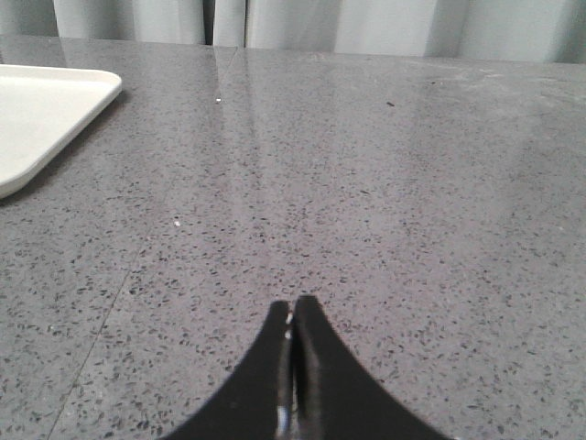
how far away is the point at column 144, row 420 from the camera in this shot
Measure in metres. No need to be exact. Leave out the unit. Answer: 0.15
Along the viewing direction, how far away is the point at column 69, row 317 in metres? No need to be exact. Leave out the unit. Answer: 0.19
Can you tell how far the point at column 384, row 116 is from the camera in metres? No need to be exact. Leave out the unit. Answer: 0.40
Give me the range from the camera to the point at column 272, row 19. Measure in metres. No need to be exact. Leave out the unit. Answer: 0.57
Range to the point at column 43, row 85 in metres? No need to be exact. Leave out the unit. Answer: 0.41
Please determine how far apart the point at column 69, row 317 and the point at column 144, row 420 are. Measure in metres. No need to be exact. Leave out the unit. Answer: 0.06
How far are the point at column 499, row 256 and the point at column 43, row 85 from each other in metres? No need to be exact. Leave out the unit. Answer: 0.40
